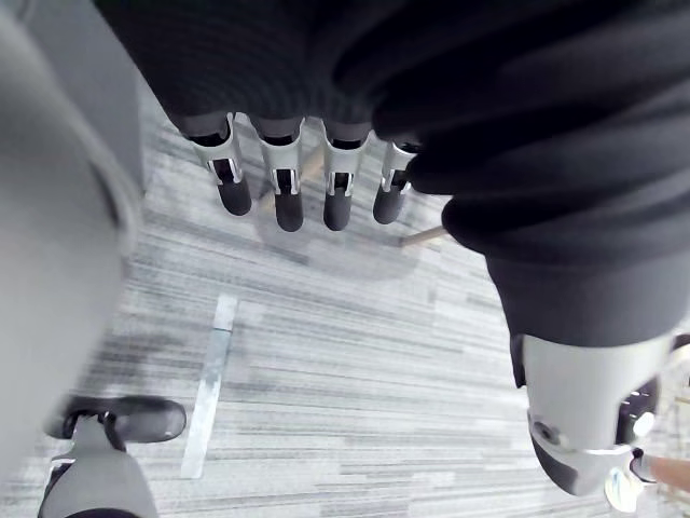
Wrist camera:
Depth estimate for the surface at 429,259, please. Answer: That's 82.0 centimeters.
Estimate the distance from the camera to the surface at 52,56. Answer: 22.1 centimeters, roughly.
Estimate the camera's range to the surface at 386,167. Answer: The depth is 14.4 centimeters.
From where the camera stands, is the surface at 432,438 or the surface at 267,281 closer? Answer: Should be the surface at 267,281.
